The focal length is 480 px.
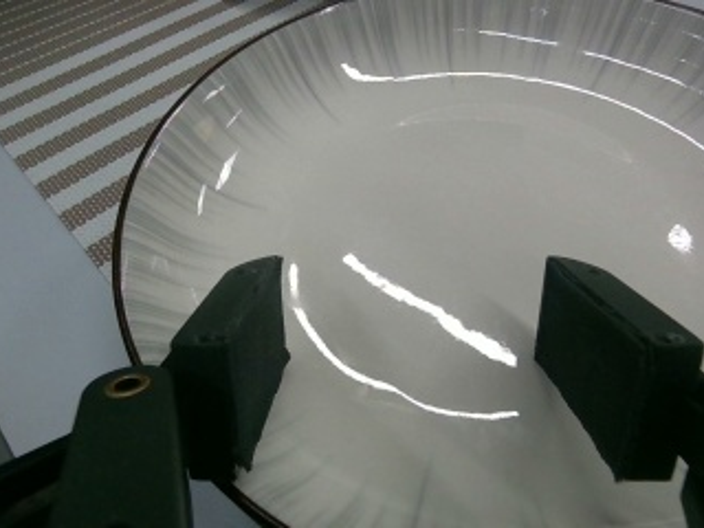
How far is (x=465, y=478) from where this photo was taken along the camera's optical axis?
92 mm

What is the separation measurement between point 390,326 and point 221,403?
6.1cm

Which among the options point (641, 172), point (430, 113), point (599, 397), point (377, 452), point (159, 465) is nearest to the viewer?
point (159, 465)

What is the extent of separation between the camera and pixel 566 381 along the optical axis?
0.274 ft

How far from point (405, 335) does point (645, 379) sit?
0.204ft

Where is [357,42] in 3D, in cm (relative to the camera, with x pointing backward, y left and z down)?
(-16.4, -0.2, -7.6)

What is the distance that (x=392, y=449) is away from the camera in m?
0.097

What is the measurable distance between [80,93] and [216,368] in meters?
0.208

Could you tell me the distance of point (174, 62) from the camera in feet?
0.747

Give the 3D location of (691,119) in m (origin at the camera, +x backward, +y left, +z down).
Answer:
(-0.138, -0.102, -0.043)

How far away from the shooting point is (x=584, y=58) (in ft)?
0.515

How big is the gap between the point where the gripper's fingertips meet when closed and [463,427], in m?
0.032

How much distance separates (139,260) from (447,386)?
0.246ft

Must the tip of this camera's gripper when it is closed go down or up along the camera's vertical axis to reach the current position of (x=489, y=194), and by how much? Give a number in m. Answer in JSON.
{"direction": "up", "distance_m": 0.027}

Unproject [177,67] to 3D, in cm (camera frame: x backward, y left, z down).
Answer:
(-22.6, 8.1, -9.2)

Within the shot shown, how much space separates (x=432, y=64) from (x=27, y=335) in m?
0.157

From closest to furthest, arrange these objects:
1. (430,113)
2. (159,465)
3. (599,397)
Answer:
1. (159,465)
2. (599,397)
3. (430,113)

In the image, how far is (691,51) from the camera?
0.139m

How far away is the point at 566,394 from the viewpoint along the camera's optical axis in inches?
3.30

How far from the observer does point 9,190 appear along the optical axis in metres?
0.186

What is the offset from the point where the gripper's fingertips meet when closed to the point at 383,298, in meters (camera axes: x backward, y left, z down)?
(-0.014, 0.005, 0.002)

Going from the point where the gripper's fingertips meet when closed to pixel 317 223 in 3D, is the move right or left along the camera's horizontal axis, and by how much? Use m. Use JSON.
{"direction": "left", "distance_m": 0.024}

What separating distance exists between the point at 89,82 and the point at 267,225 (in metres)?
0.150

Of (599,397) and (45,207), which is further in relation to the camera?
(45,207)

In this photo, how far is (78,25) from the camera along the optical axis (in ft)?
0.854

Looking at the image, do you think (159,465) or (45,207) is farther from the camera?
(45,207)

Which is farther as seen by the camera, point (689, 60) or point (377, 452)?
point (689, 60)
